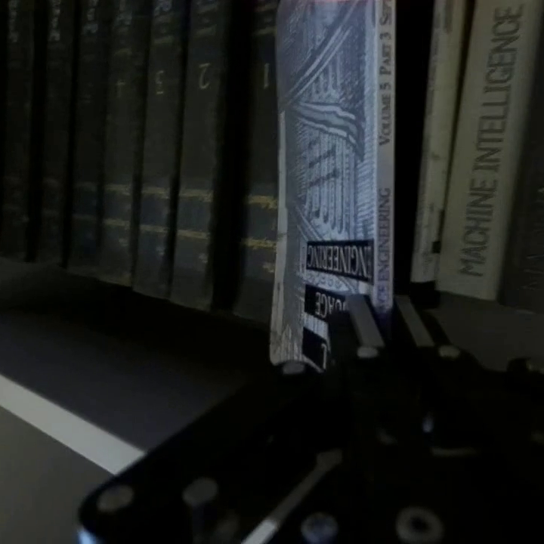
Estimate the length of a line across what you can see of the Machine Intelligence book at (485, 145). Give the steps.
Actual span ≈ 3.9 cm
Opposite edges: (456, 141), (521, 151)
Span in the image = √((521 − 456)² + (151 − 141)²) = 66 px
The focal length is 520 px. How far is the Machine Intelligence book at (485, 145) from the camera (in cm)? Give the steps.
Depth = focal length × actual span ÷ span in the image = 520 × 3.9 ÷ 66 = 30.7 cm
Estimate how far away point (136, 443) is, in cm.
30.0
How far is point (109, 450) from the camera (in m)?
0.308
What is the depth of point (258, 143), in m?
0.333
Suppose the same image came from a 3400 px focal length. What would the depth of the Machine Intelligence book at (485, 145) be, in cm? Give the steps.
Depth = focal length × actual span ÷ span in the image = 3400 × 3.9 ÷ 66 = 200.9 cm
